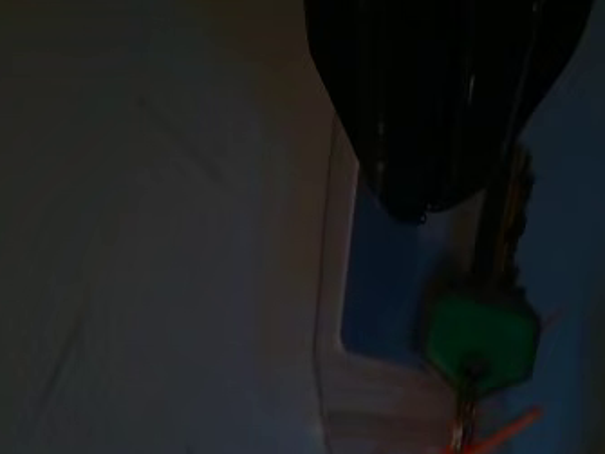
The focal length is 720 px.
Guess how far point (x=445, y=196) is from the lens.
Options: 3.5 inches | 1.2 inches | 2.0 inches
3.5 inches
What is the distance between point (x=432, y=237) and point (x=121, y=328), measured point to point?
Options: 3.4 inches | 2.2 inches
2.2 inches
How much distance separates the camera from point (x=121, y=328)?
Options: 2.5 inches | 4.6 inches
4.6 inches
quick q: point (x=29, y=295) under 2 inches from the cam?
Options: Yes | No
No
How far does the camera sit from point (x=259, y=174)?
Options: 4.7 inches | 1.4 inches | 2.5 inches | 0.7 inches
4.7 inches
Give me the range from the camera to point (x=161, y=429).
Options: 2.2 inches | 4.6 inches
4.6 inches
